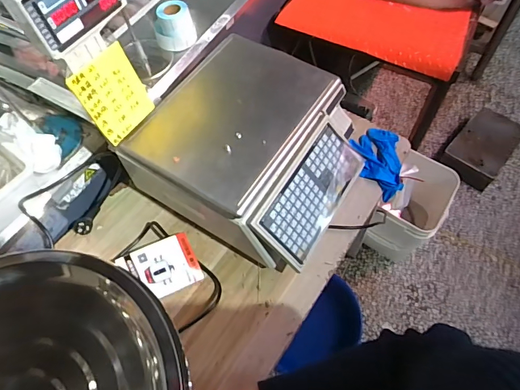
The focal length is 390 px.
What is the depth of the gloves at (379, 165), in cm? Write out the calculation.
Edge pixels: (368, 129), (391, 198)
Actual span ≈ 16.9 cm
Span in pixels = sqrt((391 - 368)^2 + (198 - 129)^2) = 73 px
Depth = focal length * actual span / span in pixels = 390 * 16.9 / 73 = 90.3 cm
